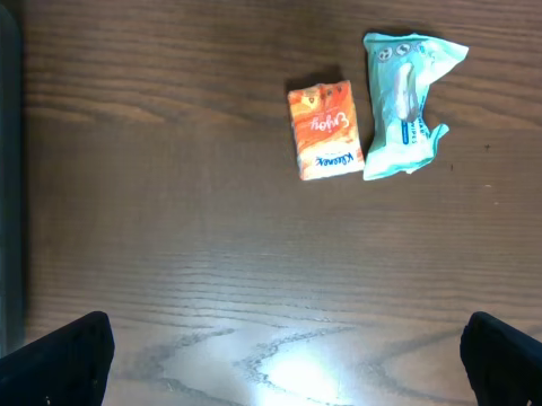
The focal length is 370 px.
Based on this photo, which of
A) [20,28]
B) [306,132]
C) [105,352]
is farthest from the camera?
[20,28]

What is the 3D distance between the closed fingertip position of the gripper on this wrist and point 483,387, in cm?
4.9

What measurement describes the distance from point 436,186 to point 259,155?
162 millimetres

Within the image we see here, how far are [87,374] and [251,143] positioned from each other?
25.2 cm

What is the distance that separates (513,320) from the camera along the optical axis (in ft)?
1.075

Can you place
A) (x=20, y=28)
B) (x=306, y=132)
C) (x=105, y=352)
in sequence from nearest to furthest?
(x=105, y=352)
(x=306, y=132)
(x=20, y=28)

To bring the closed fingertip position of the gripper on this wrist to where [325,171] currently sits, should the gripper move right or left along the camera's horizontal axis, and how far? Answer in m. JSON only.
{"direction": "right", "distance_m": 0.041}

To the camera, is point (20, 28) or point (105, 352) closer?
point (105, 352)

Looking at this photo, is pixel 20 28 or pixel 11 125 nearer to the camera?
pixel 11 125

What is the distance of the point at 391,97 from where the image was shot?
0.285 metres

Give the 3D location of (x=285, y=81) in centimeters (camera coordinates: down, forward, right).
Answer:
(-10.7, 32.2, 1.3)

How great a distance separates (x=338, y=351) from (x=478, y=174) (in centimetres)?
20.5

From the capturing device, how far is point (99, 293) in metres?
0.326

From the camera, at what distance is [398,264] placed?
326mm

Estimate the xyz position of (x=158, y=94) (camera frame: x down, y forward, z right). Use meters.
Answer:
(-0.094, 0.322, -0.097)

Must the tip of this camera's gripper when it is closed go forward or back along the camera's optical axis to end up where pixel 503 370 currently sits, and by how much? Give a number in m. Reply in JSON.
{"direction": "back", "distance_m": 0.019}

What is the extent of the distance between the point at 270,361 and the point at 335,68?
26.8 cm

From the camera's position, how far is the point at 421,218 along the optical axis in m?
0.325

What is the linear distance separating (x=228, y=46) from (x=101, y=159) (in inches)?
5.83

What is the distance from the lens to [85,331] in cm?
9.0

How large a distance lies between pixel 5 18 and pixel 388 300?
39.1cm

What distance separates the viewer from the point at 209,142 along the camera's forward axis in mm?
323

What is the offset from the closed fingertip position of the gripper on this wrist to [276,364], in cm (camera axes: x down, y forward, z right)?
(11.1, 23.3, 0.2)

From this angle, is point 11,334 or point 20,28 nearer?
point 11,334

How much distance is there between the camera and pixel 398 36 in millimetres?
322

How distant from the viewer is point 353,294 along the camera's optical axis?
0.327 metres

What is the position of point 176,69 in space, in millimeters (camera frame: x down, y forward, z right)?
(-116, 321, -81)
